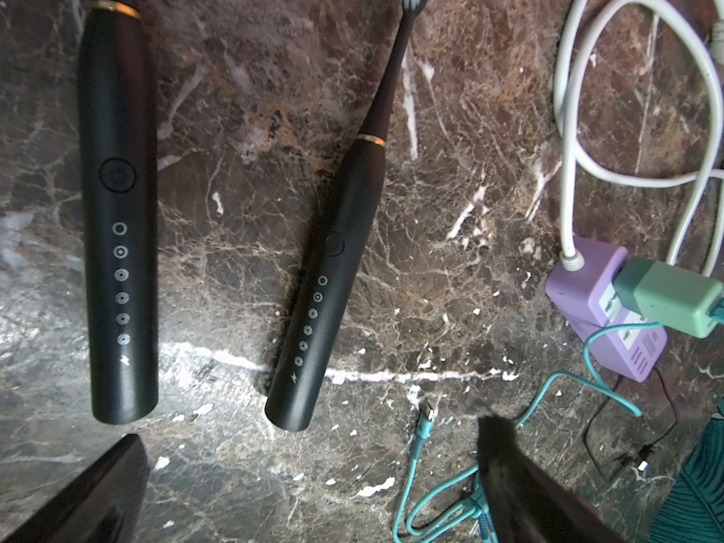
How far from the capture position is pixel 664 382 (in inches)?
19.36

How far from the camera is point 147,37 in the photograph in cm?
11.2

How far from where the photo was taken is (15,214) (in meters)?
0.103

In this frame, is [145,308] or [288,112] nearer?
[145,308]

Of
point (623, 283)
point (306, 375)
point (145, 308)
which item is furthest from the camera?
point (623, 283)

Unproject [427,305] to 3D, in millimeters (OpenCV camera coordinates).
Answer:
(40, 20, 228)

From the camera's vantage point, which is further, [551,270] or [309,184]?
[551,270]

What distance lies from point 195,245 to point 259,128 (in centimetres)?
5.6

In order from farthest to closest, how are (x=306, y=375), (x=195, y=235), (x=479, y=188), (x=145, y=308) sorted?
(x=479, y=188)
(x=306, y=375)
(x=195, y=235)
(x=145, y=308)

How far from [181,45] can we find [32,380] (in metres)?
0.137

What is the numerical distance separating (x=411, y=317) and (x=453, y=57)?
14.0 cm

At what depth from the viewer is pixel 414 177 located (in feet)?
0.641

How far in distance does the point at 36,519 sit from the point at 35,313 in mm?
89

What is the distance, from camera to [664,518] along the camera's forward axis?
0.664m

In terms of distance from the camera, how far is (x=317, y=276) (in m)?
0.157

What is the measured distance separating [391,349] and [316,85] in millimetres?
148

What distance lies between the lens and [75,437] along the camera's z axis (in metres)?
0.133

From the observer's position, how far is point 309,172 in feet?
0.526

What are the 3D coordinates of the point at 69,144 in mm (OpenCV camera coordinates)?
(-105, -43, 107)

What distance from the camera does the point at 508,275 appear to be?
0.870ft

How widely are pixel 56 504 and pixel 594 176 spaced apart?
1.140 ft

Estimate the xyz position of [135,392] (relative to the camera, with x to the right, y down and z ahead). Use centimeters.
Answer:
(-8.6, 4.3, 12.0)

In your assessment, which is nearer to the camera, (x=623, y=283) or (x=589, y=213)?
(x=623, y=283)
